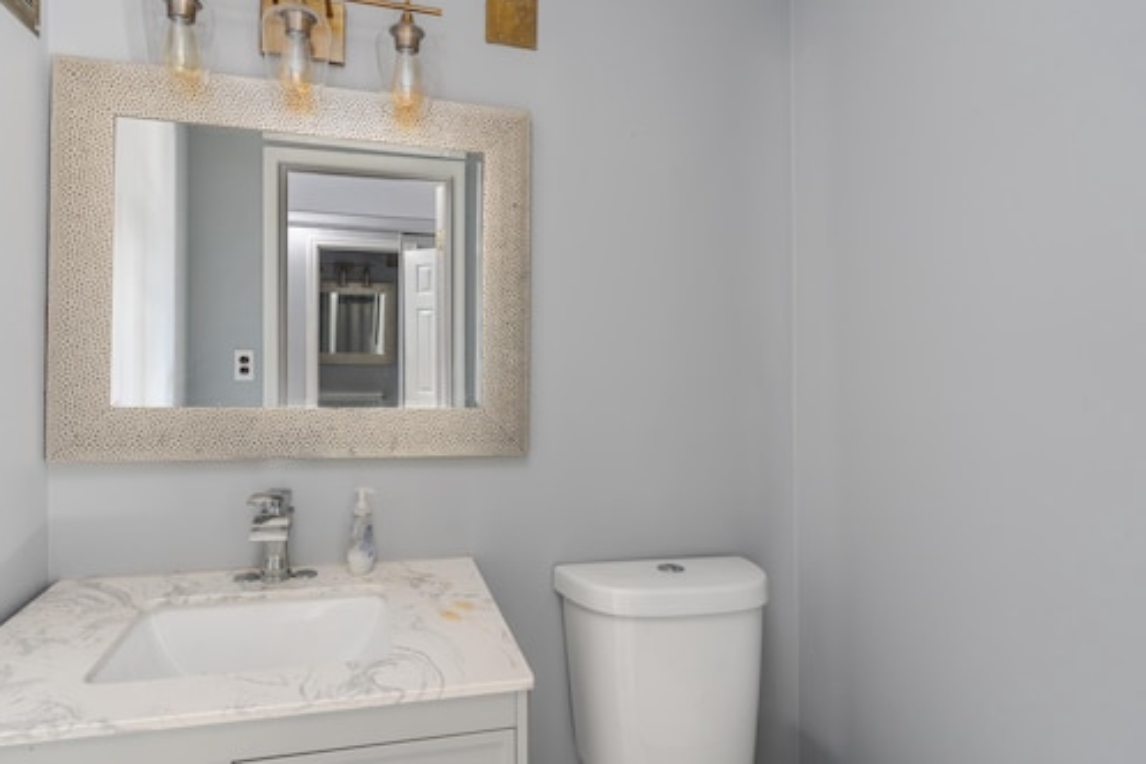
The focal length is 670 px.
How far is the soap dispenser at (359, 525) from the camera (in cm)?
132.2
